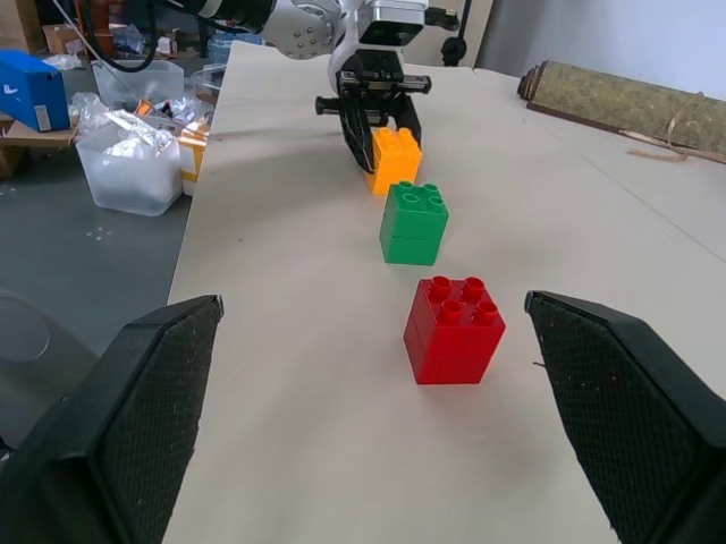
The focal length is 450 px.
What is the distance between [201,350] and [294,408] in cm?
10.4

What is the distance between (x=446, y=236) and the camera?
0.314 metres

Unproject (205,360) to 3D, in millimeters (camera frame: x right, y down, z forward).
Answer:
(-31, 19, 92)

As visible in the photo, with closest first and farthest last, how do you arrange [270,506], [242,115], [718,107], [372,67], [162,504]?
[162,504] < [270,506] < [372,67] < [242,115] < [718,107]

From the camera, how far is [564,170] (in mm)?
459

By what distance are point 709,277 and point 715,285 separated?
0.033 ft

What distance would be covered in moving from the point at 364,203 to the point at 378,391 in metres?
0.173

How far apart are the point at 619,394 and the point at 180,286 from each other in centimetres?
21.1

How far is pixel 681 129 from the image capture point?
602 mm

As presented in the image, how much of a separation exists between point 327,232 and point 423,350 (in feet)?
0.414

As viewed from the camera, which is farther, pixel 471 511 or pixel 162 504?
pixel 471 511

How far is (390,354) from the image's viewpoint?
0.710ft

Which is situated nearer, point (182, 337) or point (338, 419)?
point (182, 337)

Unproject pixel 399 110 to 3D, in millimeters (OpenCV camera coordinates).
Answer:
(37, -137, 385)

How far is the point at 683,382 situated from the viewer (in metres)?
0.064

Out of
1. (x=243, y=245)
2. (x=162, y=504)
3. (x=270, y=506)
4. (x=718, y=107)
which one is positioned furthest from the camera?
(x=718, y=107)

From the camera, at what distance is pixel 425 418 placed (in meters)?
0.189

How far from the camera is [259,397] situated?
0.186m

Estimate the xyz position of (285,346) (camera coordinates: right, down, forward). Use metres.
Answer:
(-0.033, 0.036, 0.211)

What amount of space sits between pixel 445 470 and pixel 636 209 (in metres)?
0.350

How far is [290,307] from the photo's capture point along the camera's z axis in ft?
0.764

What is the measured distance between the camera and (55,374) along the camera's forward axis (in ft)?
1.172

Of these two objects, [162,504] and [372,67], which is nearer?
[162,504]
